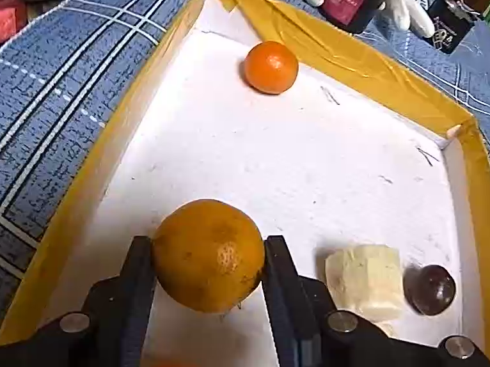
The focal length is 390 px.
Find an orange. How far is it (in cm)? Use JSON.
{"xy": [270, 64], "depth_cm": 22.8}
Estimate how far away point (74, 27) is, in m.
0.21
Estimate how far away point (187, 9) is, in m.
0.20
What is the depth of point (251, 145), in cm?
21.4
